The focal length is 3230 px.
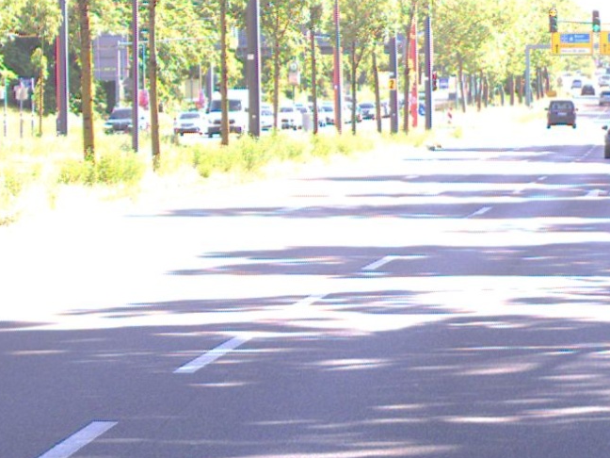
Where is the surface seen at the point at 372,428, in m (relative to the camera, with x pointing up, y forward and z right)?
(-0.96, 15.65, 0.33)

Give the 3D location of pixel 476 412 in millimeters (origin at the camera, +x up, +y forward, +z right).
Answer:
(-933, 16538, 879)

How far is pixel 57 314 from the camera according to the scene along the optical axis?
24.0m

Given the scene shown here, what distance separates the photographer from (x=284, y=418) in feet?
53.2

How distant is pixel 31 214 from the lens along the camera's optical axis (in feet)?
128

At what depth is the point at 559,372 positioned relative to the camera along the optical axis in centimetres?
1884

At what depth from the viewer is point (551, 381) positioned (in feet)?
60.2

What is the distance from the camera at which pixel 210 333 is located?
22.2 m

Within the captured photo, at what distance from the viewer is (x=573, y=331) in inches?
880

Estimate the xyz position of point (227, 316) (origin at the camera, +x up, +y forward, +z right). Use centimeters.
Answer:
(-64, 2395, -58)

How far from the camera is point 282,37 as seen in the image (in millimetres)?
77539

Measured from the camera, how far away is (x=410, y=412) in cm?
1661
